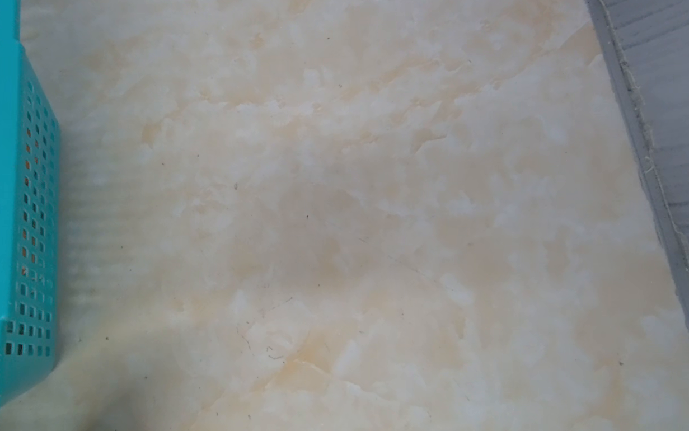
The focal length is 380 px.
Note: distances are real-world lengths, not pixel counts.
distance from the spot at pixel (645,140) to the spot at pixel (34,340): 429 mm
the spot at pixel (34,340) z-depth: 182 mm
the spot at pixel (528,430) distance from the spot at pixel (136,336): 262 mm
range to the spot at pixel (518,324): 275 mm
